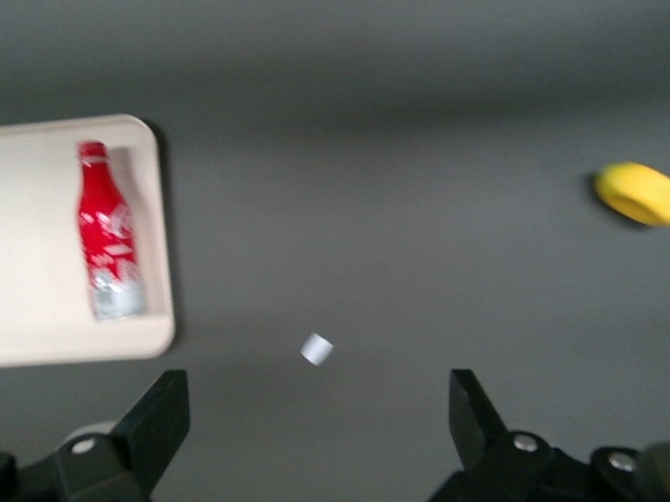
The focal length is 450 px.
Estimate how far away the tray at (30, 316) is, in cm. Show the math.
Real size ≈ 27.3 cm
Edges: (57, 123), (72, 360)
Size in the image = √((72 - 57)² + (360 - 123)²) = 237 px
Distance = focal length × real size / size in the image = 450 × 27.3 / 237 = 51.8 cm
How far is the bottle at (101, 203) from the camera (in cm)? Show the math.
Real size ≈ 19.3 cm
Edges: (91, 141), (120, 316)
Size in the image = √((120 - 91)² + (316 - 141)²) = 177 px
Distance = focal length × real size / size in the image = 450 × 19.3 / 177 = 49.1 cm
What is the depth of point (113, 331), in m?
0.50
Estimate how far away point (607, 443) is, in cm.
47.6
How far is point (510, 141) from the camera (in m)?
0.48
